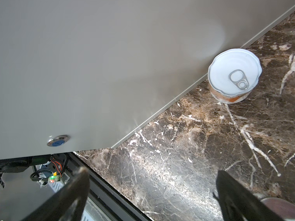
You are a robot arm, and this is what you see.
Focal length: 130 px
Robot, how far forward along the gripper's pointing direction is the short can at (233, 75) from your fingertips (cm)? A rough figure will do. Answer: Approx. 15 centimeters.
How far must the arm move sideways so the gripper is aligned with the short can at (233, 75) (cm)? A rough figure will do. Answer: Just about 13 centimeters to the right.
